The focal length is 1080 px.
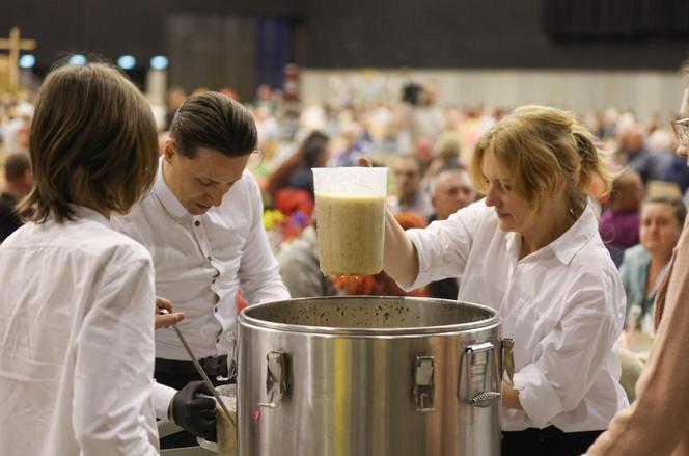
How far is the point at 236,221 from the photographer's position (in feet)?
8.98

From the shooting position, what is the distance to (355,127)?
1377 centimetres

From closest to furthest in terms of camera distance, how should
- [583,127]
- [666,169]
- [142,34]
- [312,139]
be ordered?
[583,127]
[312,139]
[666,169]
[142,34]

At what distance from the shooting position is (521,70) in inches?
850

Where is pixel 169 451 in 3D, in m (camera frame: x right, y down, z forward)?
(-0.38, 0.48, 2.33)

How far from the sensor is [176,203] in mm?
2578

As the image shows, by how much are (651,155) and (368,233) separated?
1080cm

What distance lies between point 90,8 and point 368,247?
20.1 m

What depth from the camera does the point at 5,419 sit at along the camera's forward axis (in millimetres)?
1721

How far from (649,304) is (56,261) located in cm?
400

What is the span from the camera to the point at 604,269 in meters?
2.33

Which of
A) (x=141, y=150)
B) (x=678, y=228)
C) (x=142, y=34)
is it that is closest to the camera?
(x=141, y=150)

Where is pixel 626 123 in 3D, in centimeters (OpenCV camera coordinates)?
(386, -144, 1475)

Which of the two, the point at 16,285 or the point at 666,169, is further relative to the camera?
the point at 666,169

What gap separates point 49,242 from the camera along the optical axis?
1660mm

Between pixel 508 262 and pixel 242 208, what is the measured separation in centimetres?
70

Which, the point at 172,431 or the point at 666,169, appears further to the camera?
the point at 666,169

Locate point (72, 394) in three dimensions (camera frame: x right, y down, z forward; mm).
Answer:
(-412, 251, 1626)

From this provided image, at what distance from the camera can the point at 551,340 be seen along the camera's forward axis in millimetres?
2285

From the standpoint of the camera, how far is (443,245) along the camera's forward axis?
262 cm

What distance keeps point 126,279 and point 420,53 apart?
21.5 meters

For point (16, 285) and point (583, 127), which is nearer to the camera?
point (16, 285)

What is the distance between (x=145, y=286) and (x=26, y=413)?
0.30m
